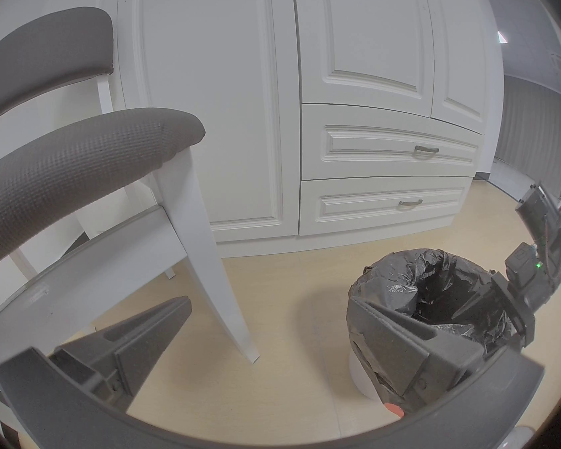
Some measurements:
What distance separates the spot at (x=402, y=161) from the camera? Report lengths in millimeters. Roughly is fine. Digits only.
426

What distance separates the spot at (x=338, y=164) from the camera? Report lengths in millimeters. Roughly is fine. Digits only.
415

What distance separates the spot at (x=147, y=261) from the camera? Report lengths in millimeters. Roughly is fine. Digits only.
87

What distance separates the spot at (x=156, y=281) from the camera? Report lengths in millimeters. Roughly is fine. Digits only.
480

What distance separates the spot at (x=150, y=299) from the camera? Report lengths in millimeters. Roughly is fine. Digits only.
423

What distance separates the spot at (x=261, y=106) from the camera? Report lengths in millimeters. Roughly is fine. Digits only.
316

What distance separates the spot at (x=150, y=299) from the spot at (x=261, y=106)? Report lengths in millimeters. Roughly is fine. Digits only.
610

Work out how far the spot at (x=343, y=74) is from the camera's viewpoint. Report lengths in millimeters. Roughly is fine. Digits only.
288

